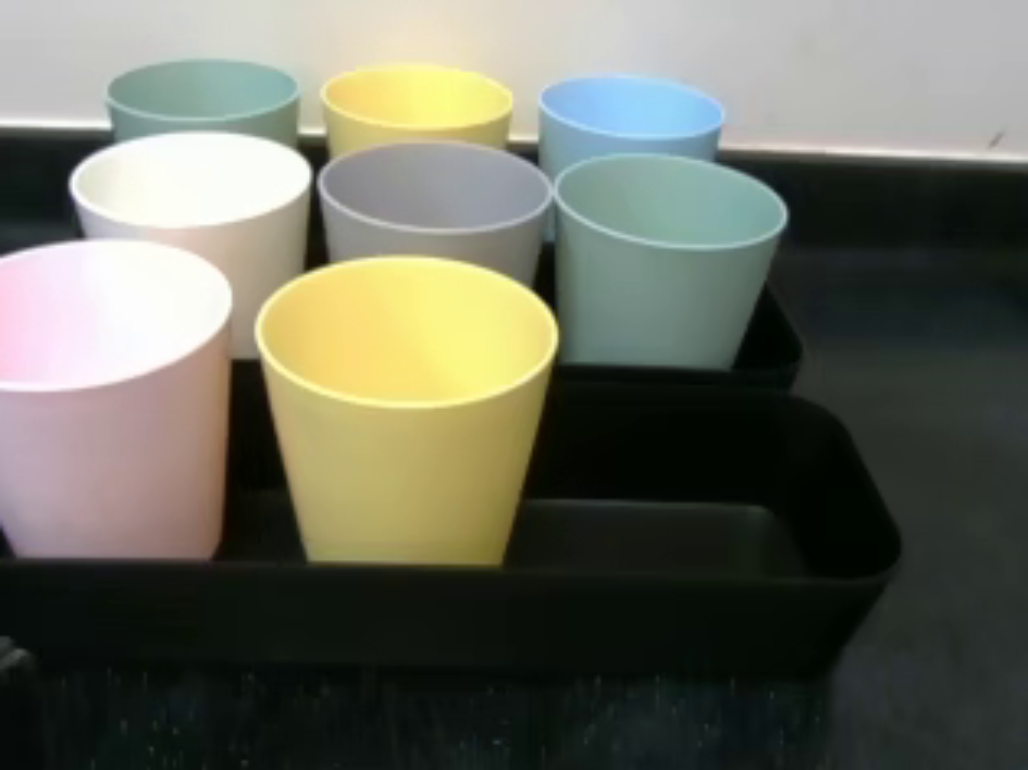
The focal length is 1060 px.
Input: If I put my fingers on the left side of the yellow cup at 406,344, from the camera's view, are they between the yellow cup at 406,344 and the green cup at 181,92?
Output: Yes
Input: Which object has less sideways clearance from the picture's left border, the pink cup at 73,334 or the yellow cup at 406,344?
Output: The pink cup
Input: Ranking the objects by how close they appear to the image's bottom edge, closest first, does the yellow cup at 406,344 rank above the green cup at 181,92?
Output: Yes
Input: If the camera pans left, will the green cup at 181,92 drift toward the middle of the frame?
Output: Yes
